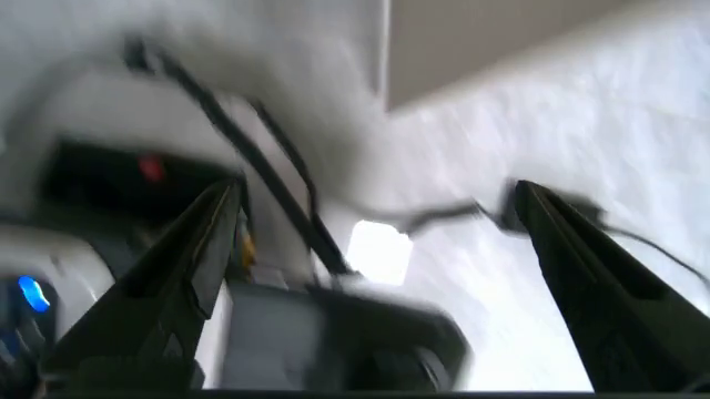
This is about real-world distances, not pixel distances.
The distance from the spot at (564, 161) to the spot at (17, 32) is 108cm.
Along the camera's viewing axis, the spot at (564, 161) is 72cm out.
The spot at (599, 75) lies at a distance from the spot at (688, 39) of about 19cm.
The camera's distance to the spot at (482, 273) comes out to 77cm.
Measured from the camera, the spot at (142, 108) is 49cm away.
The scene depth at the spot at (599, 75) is 70cm.
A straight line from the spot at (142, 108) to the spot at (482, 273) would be 69cm long.
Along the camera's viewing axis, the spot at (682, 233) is 74cm out.
